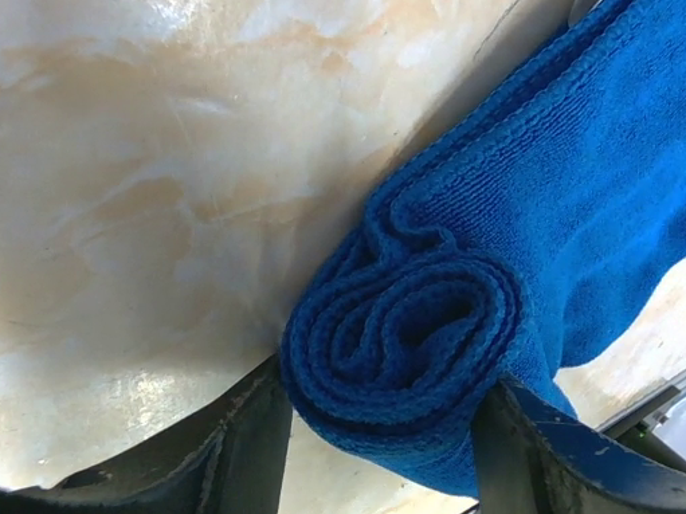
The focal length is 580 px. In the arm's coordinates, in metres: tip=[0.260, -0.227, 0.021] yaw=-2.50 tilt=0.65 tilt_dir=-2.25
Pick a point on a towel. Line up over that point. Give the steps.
Towel: at (557, 273)
Where the gripper would land: (376, 367)
Offset right in the image ≈ 0.073 m
Offset up in the image ≈ -0.004 m
Image right, in the arm's axes = (cos(yaw), sin(yaw)) = (cos(-2.50), sin(-2.50)) = (-0.801, -0.598)
Image up, in the arm's axes = (-sin(yaw), cos(yaw)) = (0.598, -0.801)
Move = offset right · image right + offset up · image up = 0.073 · (-0.801, -0.598) + (-0.004) · (0.598, -0.801) = (-0.061, -0.040) m
New position = tip + move = (0.260, -0.227) + (-0.061, -0.040) = (0.199, -0.267) m
Distance to move = √((-0.061)² + (-0.040)²) = 0.073 m
Lined up before the move (within 0.02 m)? 0.073 ≥ 0.02, so no
